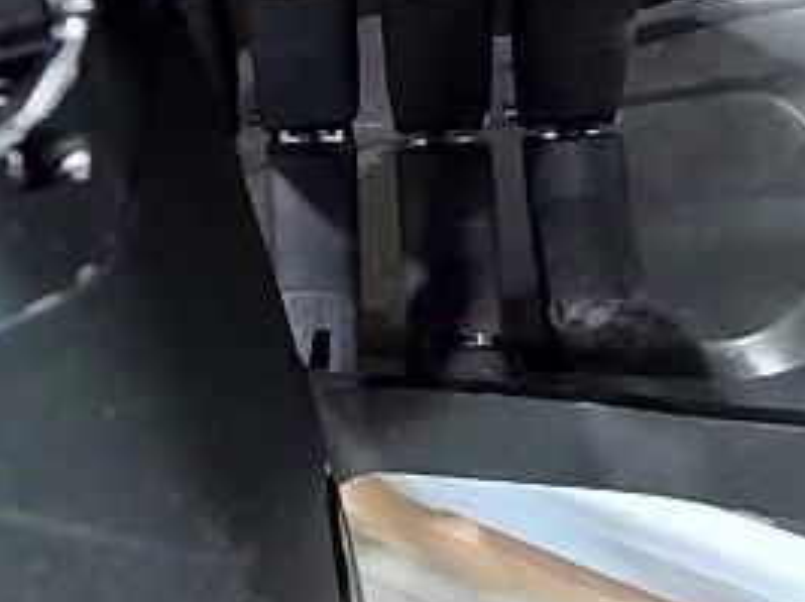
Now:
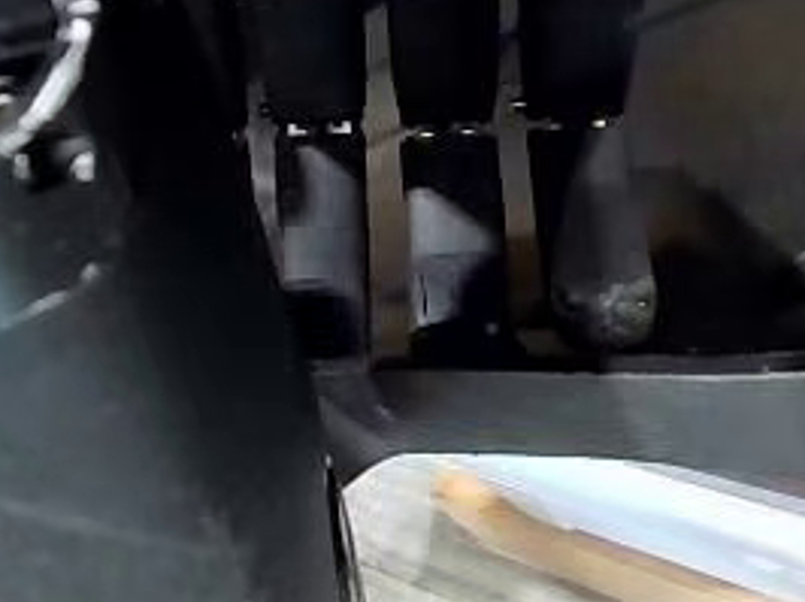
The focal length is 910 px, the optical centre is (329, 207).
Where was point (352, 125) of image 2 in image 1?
moved
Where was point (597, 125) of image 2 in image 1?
moved
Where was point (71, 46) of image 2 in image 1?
on the gripper
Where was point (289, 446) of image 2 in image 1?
on the gripper
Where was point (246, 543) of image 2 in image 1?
on the gripper
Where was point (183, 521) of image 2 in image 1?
on the gripper
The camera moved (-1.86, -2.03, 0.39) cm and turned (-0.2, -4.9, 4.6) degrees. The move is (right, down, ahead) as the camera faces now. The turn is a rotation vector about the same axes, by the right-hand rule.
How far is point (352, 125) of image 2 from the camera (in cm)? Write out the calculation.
In image 1: it moved, so can't triangulate
Estimated depth ≈ 12.2 cm
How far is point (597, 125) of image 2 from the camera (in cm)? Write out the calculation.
In image 1: it moved, so can't triangulate
Estimated depth ≈ 11.6 cm
